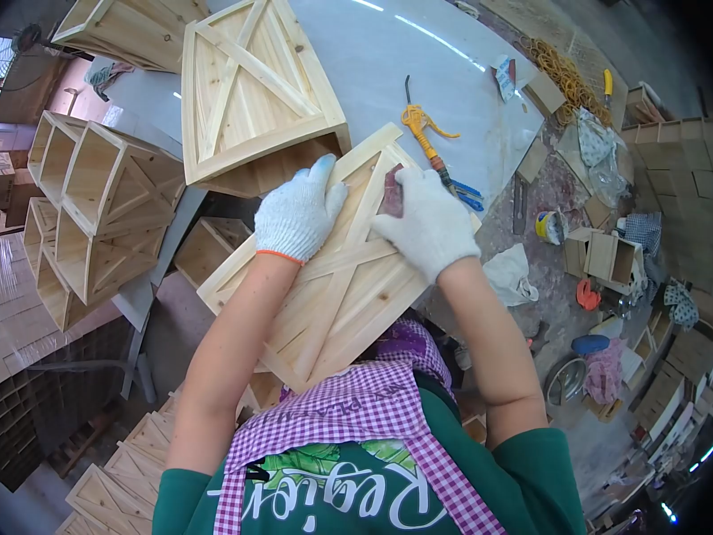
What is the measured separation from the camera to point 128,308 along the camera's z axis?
34.90 inches

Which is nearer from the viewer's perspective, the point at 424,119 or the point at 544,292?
the point at 424,119

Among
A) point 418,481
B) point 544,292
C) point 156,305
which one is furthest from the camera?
point 156,305

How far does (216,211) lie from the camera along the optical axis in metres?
1.253

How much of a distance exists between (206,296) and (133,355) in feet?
5.583

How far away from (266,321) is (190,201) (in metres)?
0.719

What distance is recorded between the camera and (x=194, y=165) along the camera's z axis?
1.058ft

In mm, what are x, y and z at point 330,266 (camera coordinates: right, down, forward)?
(-35, -2, 371)

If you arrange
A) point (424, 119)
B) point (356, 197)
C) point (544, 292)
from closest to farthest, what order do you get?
point (356, 197) → point (424, 119) → point (544, 292)

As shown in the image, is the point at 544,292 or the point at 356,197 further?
the point at 544,292

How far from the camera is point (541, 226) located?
547 mm

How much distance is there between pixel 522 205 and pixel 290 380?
62.9cm

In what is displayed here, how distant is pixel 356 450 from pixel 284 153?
54.0cm

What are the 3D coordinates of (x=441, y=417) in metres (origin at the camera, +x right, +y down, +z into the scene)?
(0.086, 0.145, 0.230)

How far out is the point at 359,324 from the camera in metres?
0.384

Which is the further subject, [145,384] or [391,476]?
[145,384]

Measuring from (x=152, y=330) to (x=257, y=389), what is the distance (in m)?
0.972

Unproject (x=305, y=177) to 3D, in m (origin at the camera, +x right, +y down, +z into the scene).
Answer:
(-0.063, -0.114, 0.331)

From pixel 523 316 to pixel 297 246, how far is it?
61.7 centimetres

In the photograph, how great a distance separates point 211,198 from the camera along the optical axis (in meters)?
1.112

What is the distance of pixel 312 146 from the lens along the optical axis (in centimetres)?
52.4

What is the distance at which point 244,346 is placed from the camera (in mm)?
295

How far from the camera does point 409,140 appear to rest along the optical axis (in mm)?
531
